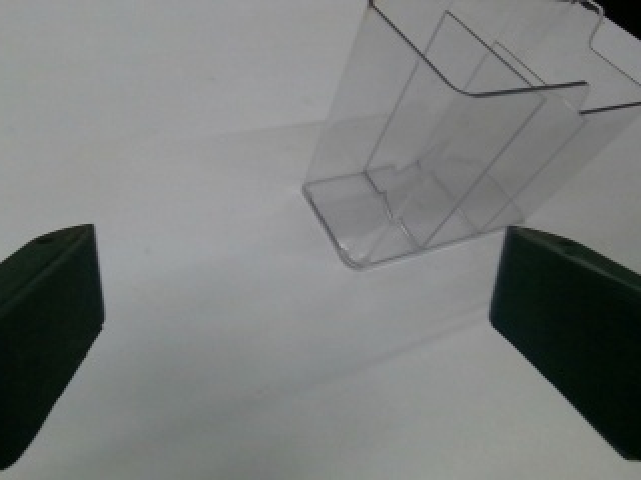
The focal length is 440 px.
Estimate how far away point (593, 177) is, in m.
0.298
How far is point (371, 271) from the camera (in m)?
0.213
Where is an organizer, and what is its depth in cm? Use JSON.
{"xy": [481, 101], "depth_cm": 13.3}
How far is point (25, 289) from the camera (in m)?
0.070
